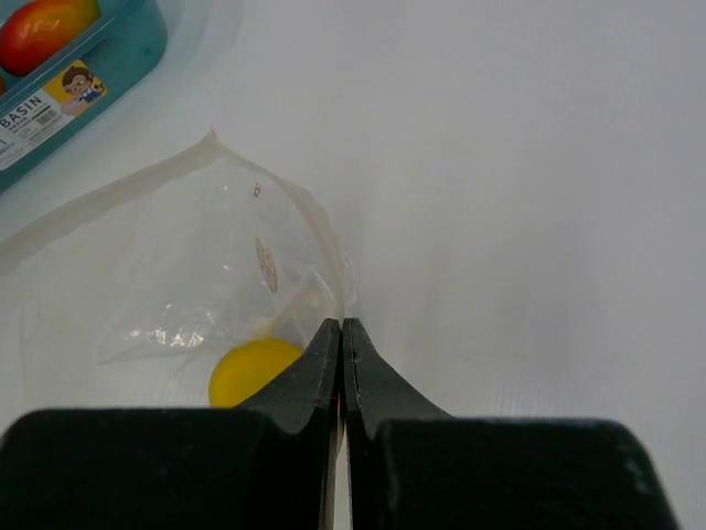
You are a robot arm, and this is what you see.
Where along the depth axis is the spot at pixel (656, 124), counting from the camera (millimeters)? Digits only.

344

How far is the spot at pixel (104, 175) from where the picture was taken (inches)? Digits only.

16.3

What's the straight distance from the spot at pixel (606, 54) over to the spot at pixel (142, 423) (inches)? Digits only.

17.9

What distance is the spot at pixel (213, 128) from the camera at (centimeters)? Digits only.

41.0

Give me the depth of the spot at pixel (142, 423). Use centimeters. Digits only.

3.3

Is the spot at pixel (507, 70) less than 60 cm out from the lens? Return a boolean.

True

